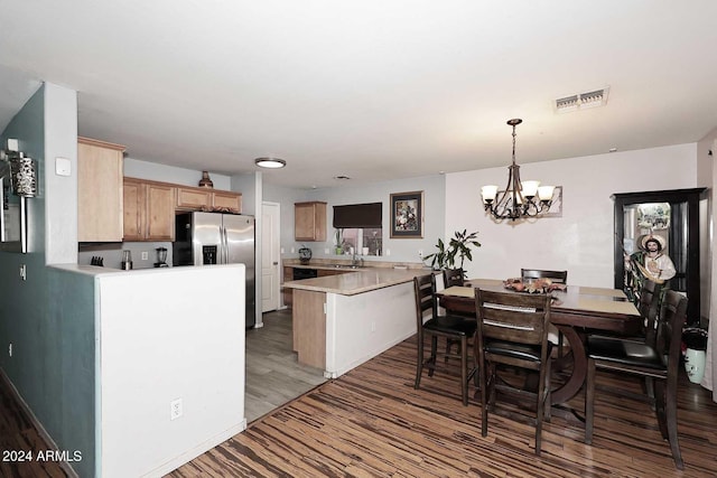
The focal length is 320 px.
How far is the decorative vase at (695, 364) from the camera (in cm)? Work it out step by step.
Edge pixels: (696, 349), (693, 383)
Physical size ≈ 32.7 cm
Apparent size = √((696 - 693)² + (383 - 349)²) = 34 px
Depth = focal length · physical size / apparent size = 320 · 32.7 / 34 = 307.8 cm
